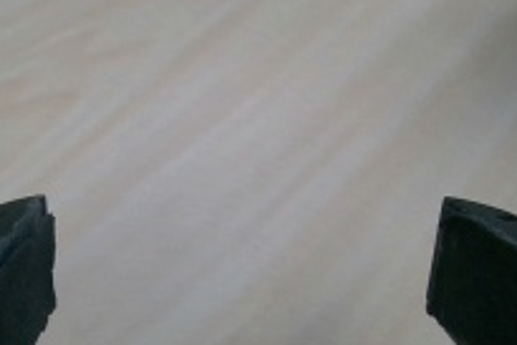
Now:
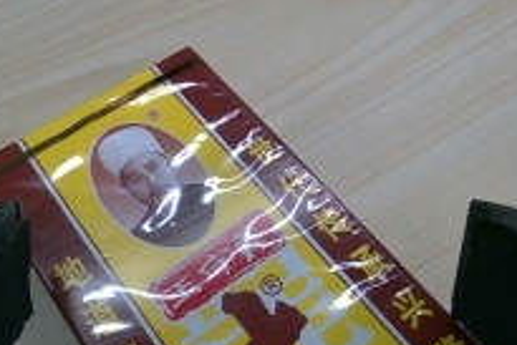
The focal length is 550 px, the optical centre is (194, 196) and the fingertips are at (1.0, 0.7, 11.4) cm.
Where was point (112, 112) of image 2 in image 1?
out of view
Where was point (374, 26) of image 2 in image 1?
[42, 130]
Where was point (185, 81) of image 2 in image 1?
out of view
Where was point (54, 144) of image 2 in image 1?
out of view
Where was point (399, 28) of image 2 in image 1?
[64, 129]
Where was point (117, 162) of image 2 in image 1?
out of view
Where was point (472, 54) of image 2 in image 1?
[125, 139]
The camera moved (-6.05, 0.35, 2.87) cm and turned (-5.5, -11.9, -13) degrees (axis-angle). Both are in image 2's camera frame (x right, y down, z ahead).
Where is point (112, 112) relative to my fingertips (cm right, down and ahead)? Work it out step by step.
Same point in image 1: out of view, so can't triangulate
Depth: about 12.5 cm
Right of the camera = (x - centre x) * depth / focal length = (112 - 194) * 12.5 / 550 = -1.9 cm
Down from the camera = (y - centre y) * depth / focal length = (112 - 196) * 12.5 / 550 = -1.9 cm
Offset = (right, down, depth) - fingertips = (-1.9, -1.9, 12.5) - (1.0, 0.7, 11.4) = (-2.9, -2.6, 1.1) cm
Between the fingers? no
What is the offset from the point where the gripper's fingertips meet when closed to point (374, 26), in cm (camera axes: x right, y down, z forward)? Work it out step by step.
Same point in image 1: (42, 130)
Lens distortion: small
With the camera's turn undone = (42, 130) rotated by (5.5, 11.9, 13) degrees = (182, 59)
Disparity in x = 182 - 374 = -192 px
Pixels from centre = 182 - 194 = -12 px
Depth = (focal length * move right - pixels from centre * move ahead) / disparity = (550 * (-6.05) - (-12) * 2.87) / (-192) = (-3327.5 - (-34.44)) / (-192) = -3293.06 / (-192) = 17.2 cm
Right of the camera = (x - centre x) * depth / focal length = (374 - 194) * 17.2 / 550 = 5.6 cm
Down from the camera = (y - centre y) * depth / focal length = (26 - 196) * 17.2 / 550 = -5.3 cm
Offset = (right, down, depth) - fingertips = (5.6, -5.3, 17.2) - (1.0, 0.7, 11.4) = (4.6, -6.0, 5.8) cm
Between the fingers? no
